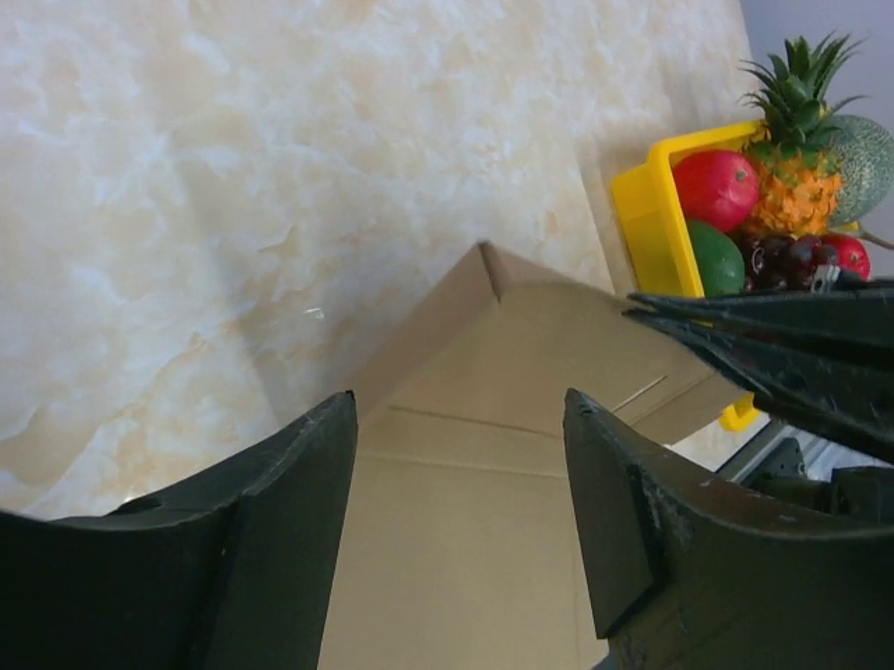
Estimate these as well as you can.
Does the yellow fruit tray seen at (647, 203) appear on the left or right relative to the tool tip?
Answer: Right, judging by the image.
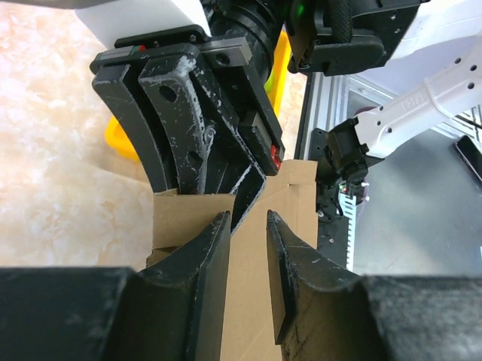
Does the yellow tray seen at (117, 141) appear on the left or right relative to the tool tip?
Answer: Left, judging by the image.
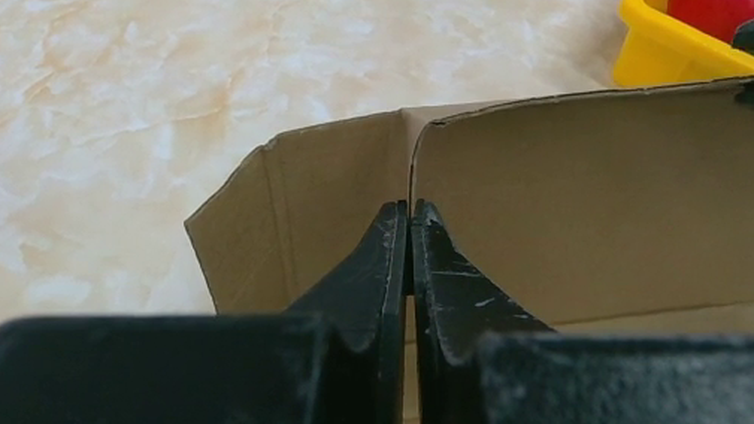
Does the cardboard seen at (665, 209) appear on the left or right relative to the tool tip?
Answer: Right, judging by the image.
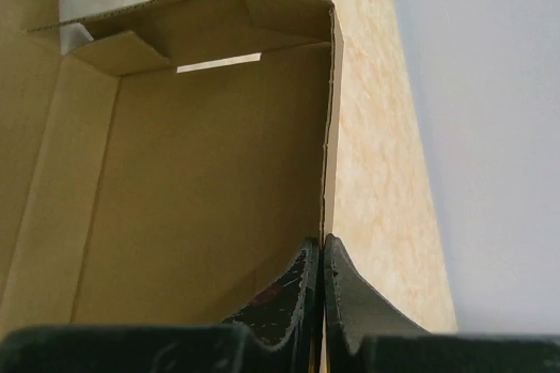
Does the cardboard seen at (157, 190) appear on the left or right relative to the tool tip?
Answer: Left, judging by the image.
